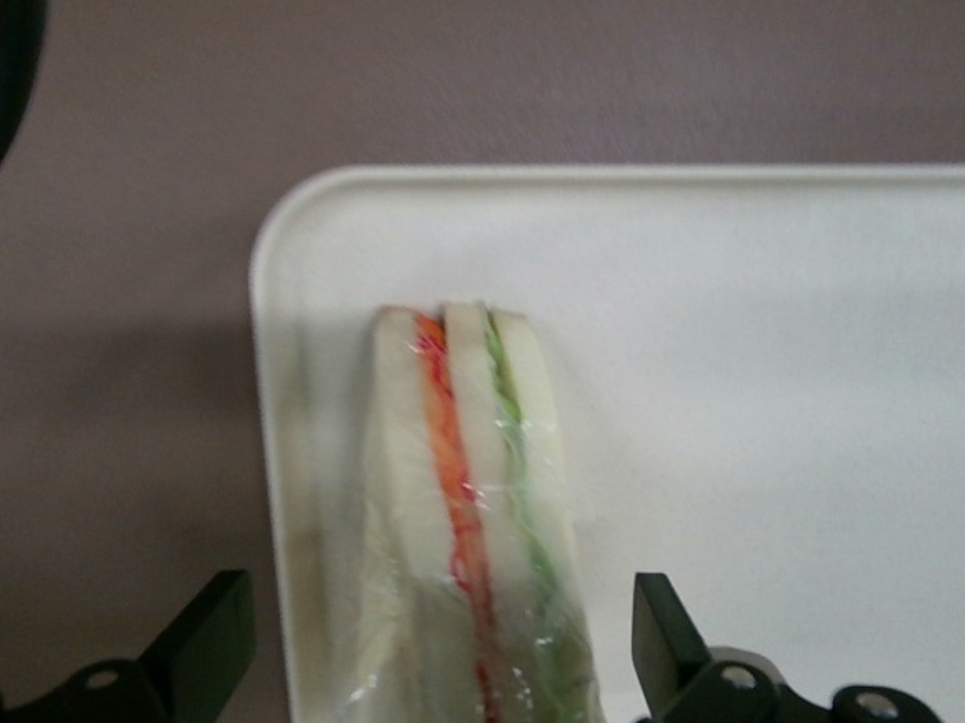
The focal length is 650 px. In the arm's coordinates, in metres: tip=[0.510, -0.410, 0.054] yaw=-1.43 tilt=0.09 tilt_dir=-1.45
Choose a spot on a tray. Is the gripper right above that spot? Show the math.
Tray: pixel (785, 349)
Where the gripper would land: (448, 582)
Error right in the picture ≈ 0.114 m
Error up in the picture ≈ 0.050 m
Picture right, in the arm's axes = (cos(yaw), sin(yaw)) = (cos(-1.43), sin(-1.43)) = (0.140, -0.990)
Picture up, in the arm's axes = (-sin(yaw), cos(yaw)) = (0.990, 0.140)
Move = error right × picture right + error up × picture up = 0.114 × (0.140, -0.990) + 0.050 × (0.990, 0.140) = (0.065, -0.106) m
Target = tip + move = (0.510, -0.410) + (0.065, -0.106) = (0.575, -0.516) m
Length of the move = √(0.065² + (-0.106)²) = 0.124 m
Lined up (within 0.02 m)? 0.124 ≥ 0.02, so no
